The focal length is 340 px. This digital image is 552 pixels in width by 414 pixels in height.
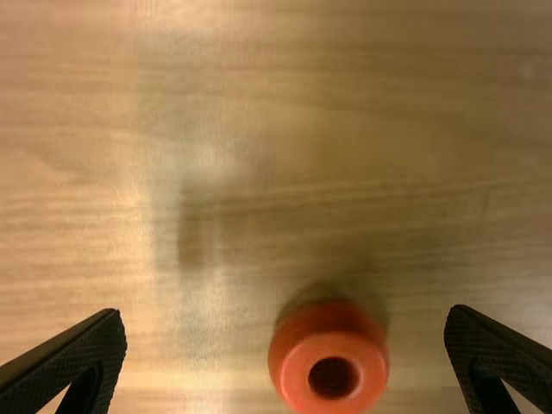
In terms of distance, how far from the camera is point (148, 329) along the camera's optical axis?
13.0 cm

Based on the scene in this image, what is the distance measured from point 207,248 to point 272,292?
3.0 cm

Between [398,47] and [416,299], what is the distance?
9.1 cm

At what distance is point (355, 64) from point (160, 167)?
7.3cm

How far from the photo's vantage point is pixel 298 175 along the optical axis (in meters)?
0.116

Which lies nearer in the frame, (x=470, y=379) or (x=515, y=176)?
(x=470, y=379)

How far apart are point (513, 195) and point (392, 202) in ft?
0.144

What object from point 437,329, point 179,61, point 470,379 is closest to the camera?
point 470,379

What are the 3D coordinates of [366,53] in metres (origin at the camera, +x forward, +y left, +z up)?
(0.107, -0.028, 0.048)

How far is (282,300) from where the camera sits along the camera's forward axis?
0.419ft

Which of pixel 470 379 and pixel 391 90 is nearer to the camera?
pixel 470 379

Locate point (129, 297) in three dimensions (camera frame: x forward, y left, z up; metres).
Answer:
(0.127, 0.056, -0.035)

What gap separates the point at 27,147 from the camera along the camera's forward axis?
11.2 cm

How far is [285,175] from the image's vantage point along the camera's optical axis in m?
0.116

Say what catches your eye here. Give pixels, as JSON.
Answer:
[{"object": "orange ring", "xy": [330, 364]}]

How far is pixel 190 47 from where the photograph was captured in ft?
0.345

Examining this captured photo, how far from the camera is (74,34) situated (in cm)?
10.4

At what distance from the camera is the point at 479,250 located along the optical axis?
0.408 feet
